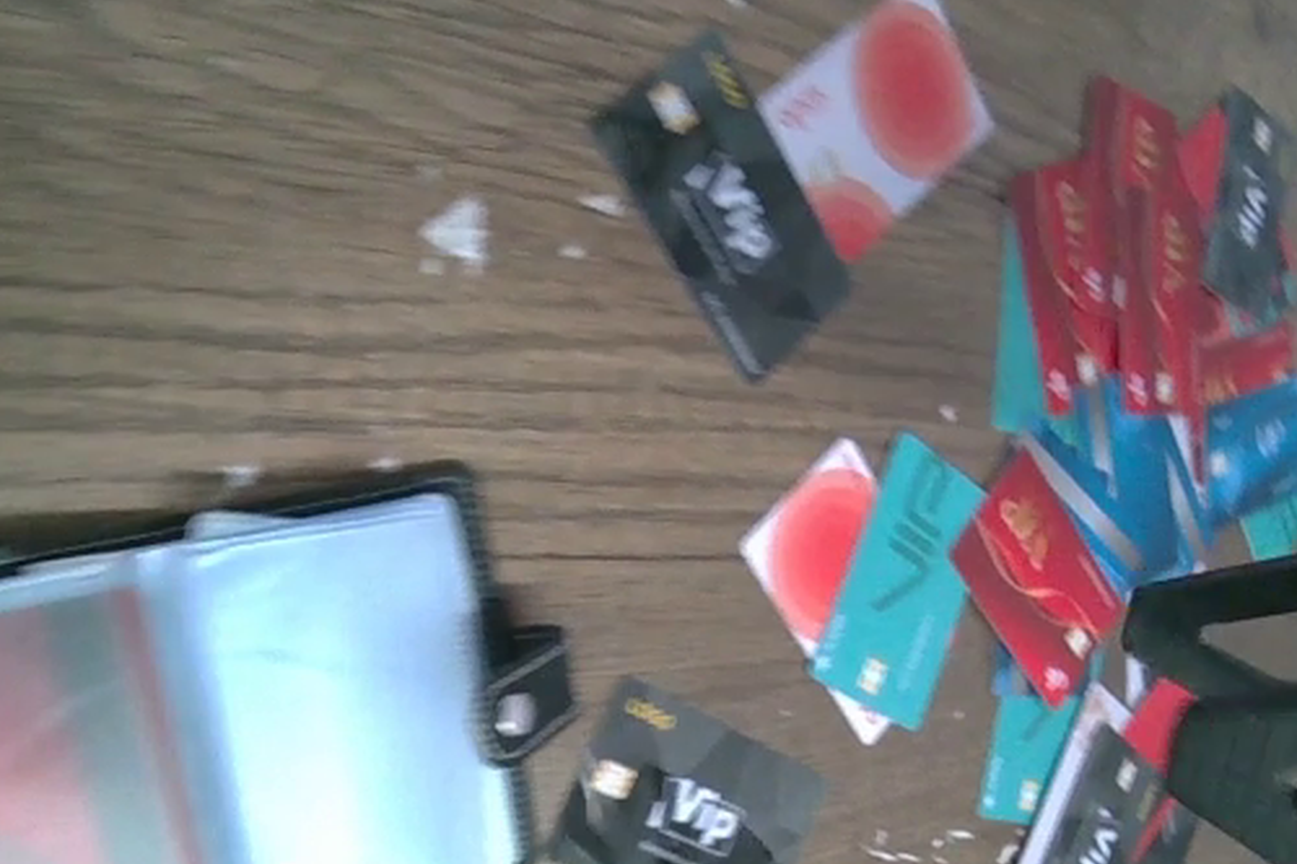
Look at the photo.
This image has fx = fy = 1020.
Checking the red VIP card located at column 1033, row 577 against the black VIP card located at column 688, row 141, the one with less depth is the black VIP card.
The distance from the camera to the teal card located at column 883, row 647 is 0.329 m.
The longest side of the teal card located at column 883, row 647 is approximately 0.086 m.
